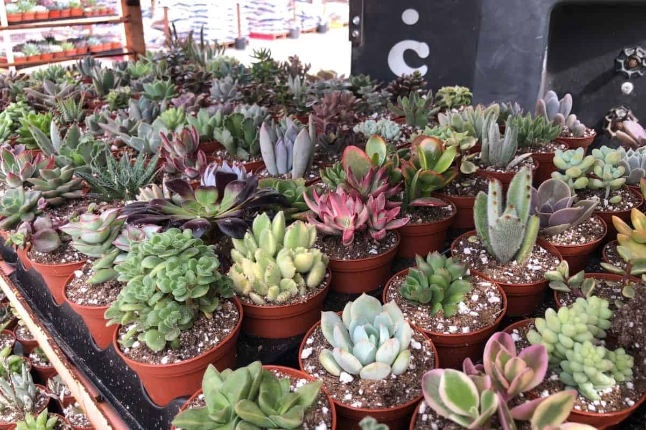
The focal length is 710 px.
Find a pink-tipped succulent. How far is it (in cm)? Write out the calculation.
Position in the image: (337, 214)
Edge pixels: (303, 197), (365, 227)
Size in pixels = sqrt((365 - 303)**2 + (227 - 197)**2) = 69 px
Real size ~ 6.0 cm
Depth = focal length * real size / size in pixels = 710 * 6.0 / 69 = 61.7 cm
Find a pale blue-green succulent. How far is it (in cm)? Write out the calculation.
Position in the image: (366, 339)
Edge pixels: (327, 340), (410, 338)
Size in pixels = sqrt((410 - 327)**2 + (340 - 338)**2) = 83 px
Real size ~ 5.7 cm
Depth = focal length * real size / size in pixels = 710 * 5.7 / 83 = 48.8 cm
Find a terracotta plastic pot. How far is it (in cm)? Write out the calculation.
Position in the image: (184, 369)
Edge pixels: (142, 384), (235, 348)
Size in pixels = sqrt((235 - 142)**2 + (384 - 348)**2) = 100 px
Real size ~ 7.4 cm
Depth = focal length * real size / size in pixels = 710 * 7.4 / 100 = 52.5 cm
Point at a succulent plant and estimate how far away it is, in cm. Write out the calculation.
Position in the image: (207, 206)
Edge pixels: (130, 212), (285, 199)
Size in pixels = sqrt((285 - 130)**2 + (212 - 199)**2) = 156 px
Real size ~ 13.5 cm
Depth = focal length * real size / size in pixels = 710 * 13.5 / 156 = 61.4 cm
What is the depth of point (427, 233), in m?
0.68
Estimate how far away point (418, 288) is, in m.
0.55
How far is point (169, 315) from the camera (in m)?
0.52
